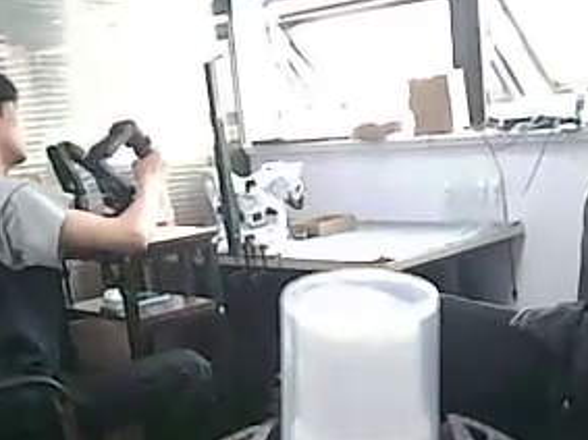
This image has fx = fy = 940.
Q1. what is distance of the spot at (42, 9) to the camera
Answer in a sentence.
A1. Looking through the camera, the spot at (42, 9) is about 308 cm away.

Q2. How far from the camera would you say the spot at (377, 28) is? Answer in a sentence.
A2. From the lens, the spot at (377, 28) is about 294 cm away.

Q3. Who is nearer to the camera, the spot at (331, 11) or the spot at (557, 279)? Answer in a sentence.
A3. Between the spot at (331, 11) and the spot at (557, 279), the one more in the foreground is the spot at (557, 279).

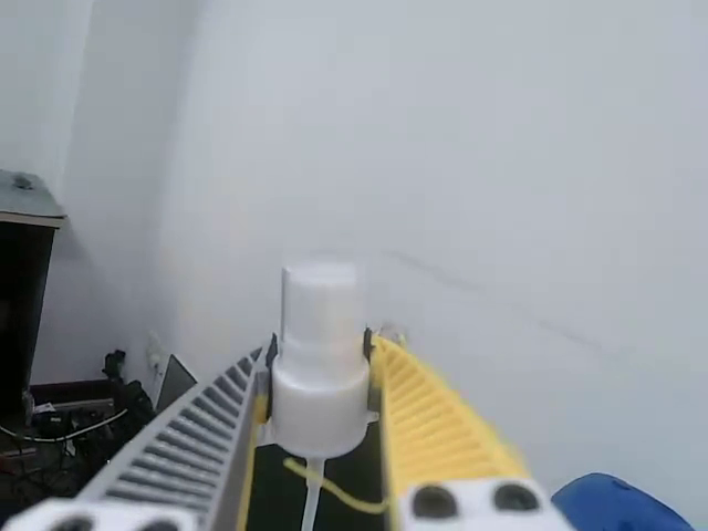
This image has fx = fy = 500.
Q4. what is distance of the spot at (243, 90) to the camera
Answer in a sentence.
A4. Looking through the camera, the spot at (243, 90) is about 116 cm away.

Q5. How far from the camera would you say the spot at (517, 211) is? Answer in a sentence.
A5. From the lens, the spot at (517, 211) is about 67 cm away.

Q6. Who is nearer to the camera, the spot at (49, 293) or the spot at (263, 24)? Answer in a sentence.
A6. Between the spot at (49, 293) and the spot at (263, 24), the one more in the foreground is the spot at (263, 24).

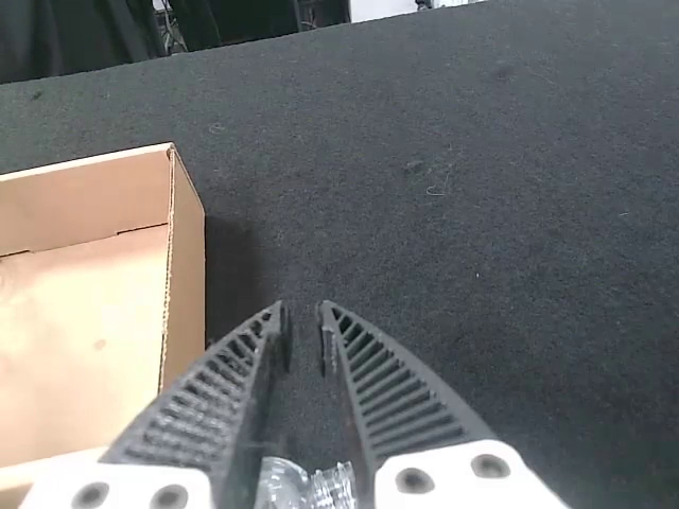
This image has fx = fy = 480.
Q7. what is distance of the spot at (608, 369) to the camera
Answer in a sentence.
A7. Looking through the camera, the spot at (608, 369) is about 19 cm away.

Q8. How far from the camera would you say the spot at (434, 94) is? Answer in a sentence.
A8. From the lens, the spot at (434, 94) is about 30 cm away.

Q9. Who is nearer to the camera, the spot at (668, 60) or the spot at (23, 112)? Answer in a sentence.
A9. Between the spot at (668, 60) and the spot at (23, 112), the one more in the foreground is the spot at (668, 60).

